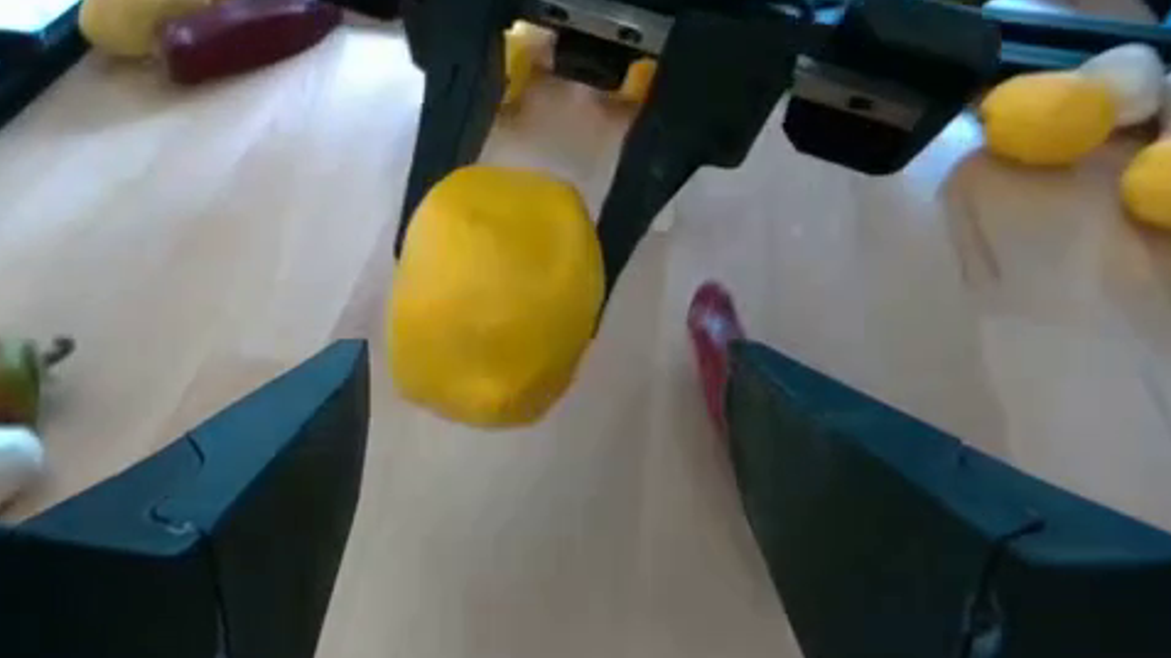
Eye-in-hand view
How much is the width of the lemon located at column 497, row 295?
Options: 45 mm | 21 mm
45 mm
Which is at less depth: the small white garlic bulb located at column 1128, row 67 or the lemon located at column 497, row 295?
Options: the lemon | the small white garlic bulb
the lemon
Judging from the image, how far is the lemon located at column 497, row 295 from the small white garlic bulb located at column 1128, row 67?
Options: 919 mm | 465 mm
465 mm
